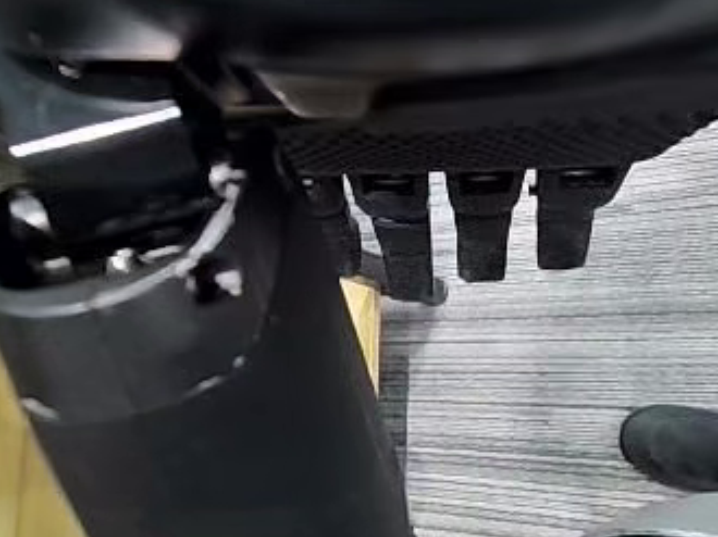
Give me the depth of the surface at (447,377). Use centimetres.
Around 64.6cm.
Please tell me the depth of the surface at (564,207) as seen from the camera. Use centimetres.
Around 11.3cm.
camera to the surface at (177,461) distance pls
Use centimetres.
Around 6.4cm.
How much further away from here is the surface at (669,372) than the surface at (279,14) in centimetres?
Around 49.6cm.
